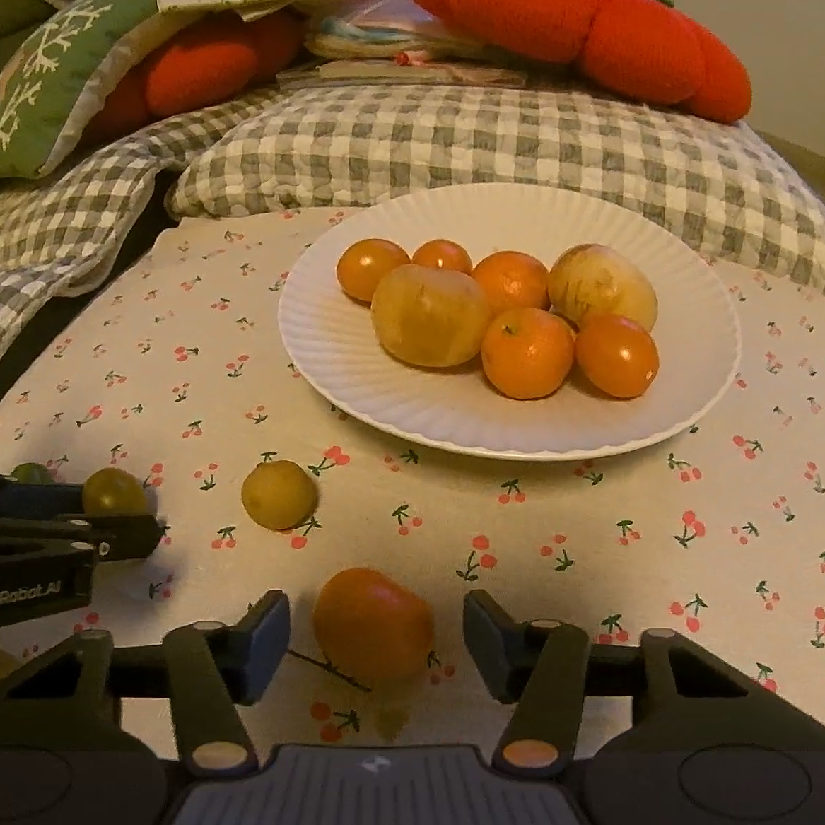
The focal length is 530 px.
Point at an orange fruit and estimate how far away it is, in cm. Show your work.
Location: (375, 621)
Opposite edges: (317, 599), (427, 658)
Size in the image = √((427 - 317)² + (658 - 599)²) = 125 px
Real size ≈ 3.8 cm
Distance from the camera = focal length × real size / size in the image = 530 × 3.8 / 125 = 16.1 cm
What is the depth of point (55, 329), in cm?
33.1
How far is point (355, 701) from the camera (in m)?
0.163
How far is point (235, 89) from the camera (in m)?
0.466
